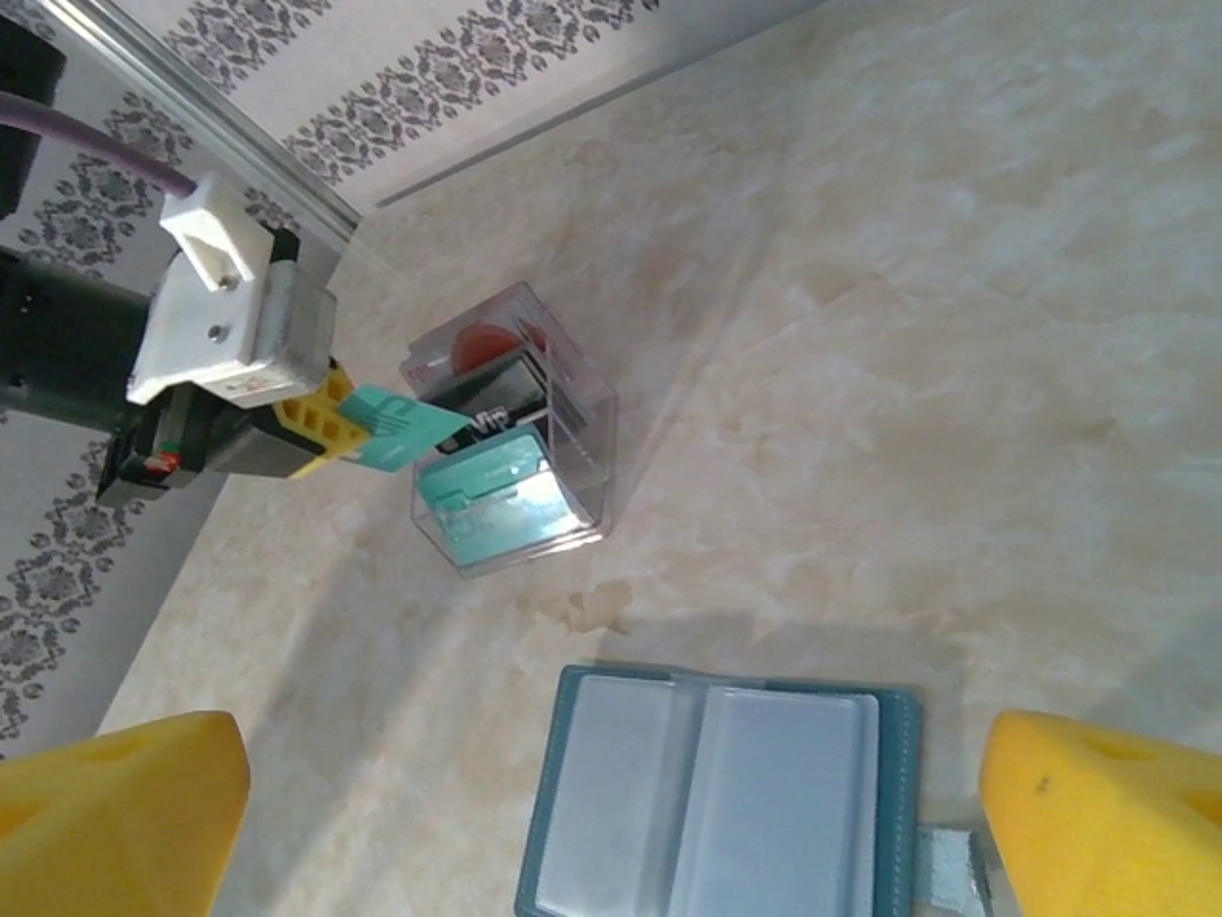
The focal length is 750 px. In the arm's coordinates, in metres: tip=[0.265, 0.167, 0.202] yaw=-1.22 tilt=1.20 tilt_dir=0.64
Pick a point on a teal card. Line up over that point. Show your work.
Teal card: at (405, 428)
Going straight down, the gripper lands at: (993, 901)
Gap right in the picture ≈ -0.184 m
Gap up in the picture ≈ 0.201 m
Picture right, in the arm's axes = (cos(yaw), sin(yaw)) = (cos(-1.22), sin(-1.22)) = (0.344, -0.939)
Picture up, in the arm's axes = (-sin(yaw), cos(yaw)) = (0.939, 0.344)
Move = gap right × picture right + gap up × picture up = -0.184 × (0.344, -0.939) + 0.201 × (0.939, 0.344) = (0.125, 0.242) m
New position = tip + move = (0.265, 0.167) + (0.125, 0.242) = (0.390, 0.409) m
Length of the move = √(0.125² + 0.242²) = 0.272 m
Lined up before moving (within 0.02 m)? 0.272 ≥ 0.02, so no
